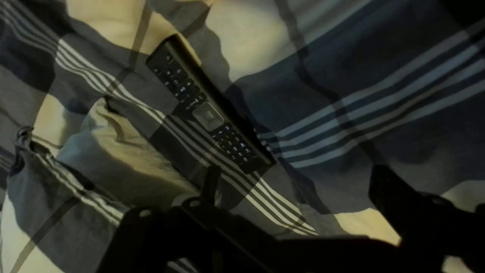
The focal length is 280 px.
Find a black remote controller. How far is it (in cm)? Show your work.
Location: (204, 107)
Edges: (155, 49), (254, 170)
Apparent size = √((254 - 155)² + (170 - 49)²) = 156 px
True size ≈ 18.8 cm
Depth = focal length · true size / apparent size = 280 · 18.8 / 156 = 33.7 cm
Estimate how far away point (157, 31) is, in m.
0.307
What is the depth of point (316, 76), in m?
0.204
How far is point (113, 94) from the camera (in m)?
0.368
